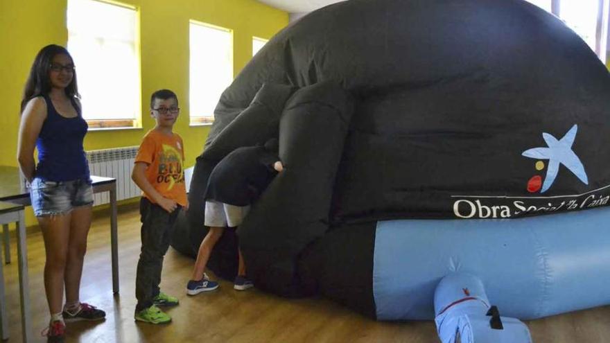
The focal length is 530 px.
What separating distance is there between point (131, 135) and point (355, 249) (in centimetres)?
364

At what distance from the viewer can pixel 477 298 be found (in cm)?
239

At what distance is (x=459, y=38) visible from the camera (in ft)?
10.3

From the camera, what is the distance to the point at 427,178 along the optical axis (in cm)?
298

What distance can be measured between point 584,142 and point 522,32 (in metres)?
0.75

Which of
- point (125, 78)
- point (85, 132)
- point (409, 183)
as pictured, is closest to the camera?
point (85, 132)

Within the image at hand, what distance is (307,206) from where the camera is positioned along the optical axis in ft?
9.73

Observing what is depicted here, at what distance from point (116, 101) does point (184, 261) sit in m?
2.45

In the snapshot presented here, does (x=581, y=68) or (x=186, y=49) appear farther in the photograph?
(x=186, y=49)

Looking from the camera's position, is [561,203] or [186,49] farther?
[186,49]

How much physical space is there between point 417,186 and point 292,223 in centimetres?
74

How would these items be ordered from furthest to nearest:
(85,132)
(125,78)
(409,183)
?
(125,78), (409,183), (85,132)

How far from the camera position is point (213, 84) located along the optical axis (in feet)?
24.4

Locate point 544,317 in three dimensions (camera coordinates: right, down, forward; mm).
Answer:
(1323, 808, 2904)

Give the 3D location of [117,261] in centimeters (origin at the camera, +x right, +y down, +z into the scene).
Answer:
(-112, 54, 314)

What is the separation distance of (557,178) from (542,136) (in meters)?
0.25

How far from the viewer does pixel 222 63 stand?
7621 millimetres

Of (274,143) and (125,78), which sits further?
(125,78)

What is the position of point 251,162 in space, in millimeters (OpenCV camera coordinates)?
(-319, -54, 3162)

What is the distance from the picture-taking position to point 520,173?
2.97 meters

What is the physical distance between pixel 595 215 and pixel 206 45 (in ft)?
18.0

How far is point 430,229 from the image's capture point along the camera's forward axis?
2.82 m

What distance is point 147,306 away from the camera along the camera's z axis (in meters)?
2.78
